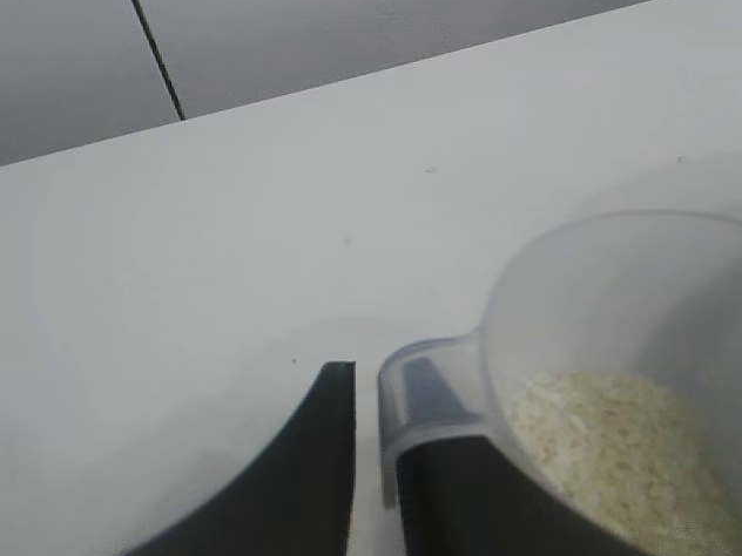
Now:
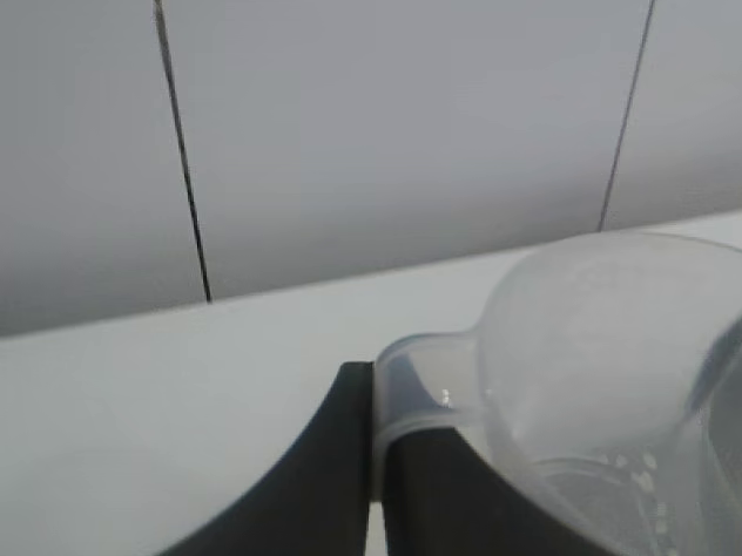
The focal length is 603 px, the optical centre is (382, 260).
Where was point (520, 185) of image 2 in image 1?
out of view
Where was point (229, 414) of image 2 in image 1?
[187, 280]
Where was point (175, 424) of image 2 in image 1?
[117, 296]
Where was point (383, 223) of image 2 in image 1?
[405, 45]
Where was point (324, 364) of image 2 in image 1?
[315, 209]
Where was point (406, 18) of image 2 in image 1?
out of view
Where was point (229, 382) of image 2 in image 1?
[190, 241]
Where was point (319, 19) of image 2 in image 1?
out of view
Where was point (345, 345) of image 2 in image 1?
[345, 184]
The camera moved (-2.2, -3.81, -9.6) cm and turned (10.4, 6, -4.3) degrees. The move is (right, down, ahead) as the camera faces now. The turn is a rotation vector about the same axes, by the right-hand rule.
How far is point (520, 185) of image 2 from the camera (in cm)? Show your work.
In image 1: out of view, so can't triangulate
Estimated depth ≈ 55.3 cm
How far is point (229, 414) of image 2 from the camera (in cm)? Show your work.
In image 1: (187, 280)
Lens distortion: small
Corrected for the turn = (187, 280) rotated by (-10.4, -6, 4.3) degrees = (104, 376)
Parallax in x = 104 − 229 = -125 px
Pixels from centre = 104 − 382 = -278 px
Depth = (focal length × move right − pixels from centre × move ahead) ÷ parallax = (603 × (-2.2) − (-278) × (-9.6)) ÷ (-125) = (-1326.6 − 2668.8) ÷ (-125) = -3995.4 ÷ (-125) = 32.0 cm
